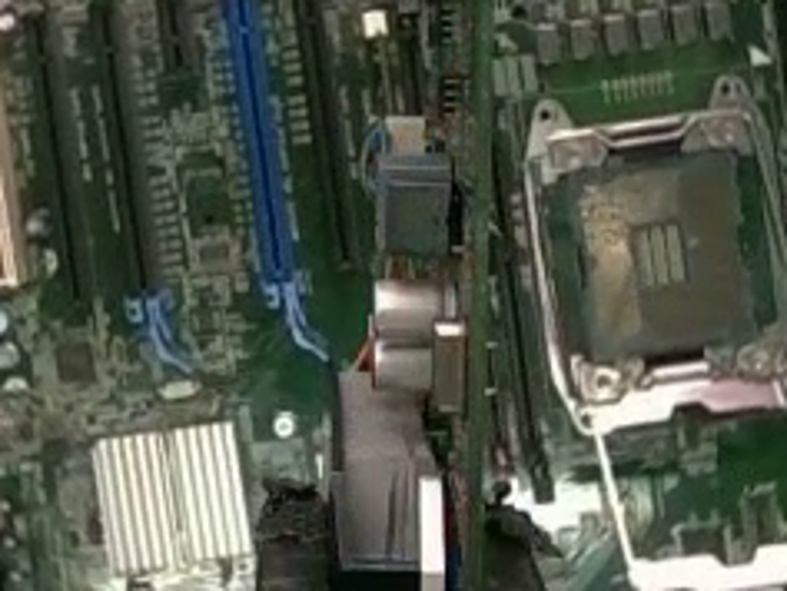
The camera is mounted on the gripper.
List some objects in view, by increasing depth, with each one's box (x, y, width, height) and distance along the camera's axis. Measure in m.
silver heatsink: [93, 422, 159, 156]; 0.396 m
black RAM slot: [23, 13, 67, 289]; 0.398 m
black RAM slot: [90, 0, 69, 296]; 0.399 m

